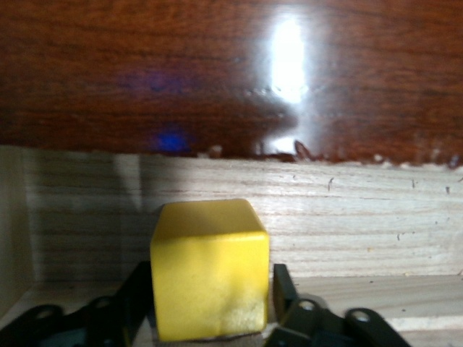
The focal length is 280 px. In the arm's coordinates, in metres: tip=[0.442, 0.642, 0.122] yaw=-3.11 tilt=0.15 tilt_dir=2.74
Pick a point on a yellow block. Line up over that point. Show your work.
Yellow block: at (209, 267)
Where the gripper would land: (214, 276)
Offset right in the image ≈ -0.005 m
Offset up in the image ≈ 0.028 m
Image right, in the arm's axes = (cos(yaw), sin(yaw)) = (cos(-3.11), sin(-3.11)) = (-1.000, -0.032)
Image up, in the arm's axes = (-sin(yaw), cos(yaw)) = (0.032, -1.000)
Move = offset right × image right + offset up × image up = -0.005 × (-1.000, -0.032) + 0.028 × (0.032, -1.000) = (0.006, -0.028) m
New position = tip + move = (0.442, 0.642) + (0.006, -0.028) = (0.448, 0.614) m
Length of the move = √(0.006² + (-0.028)²) = 0.029 m
Already lined up (within 0.02 m)? 0.029 ≥ 0.02, so no
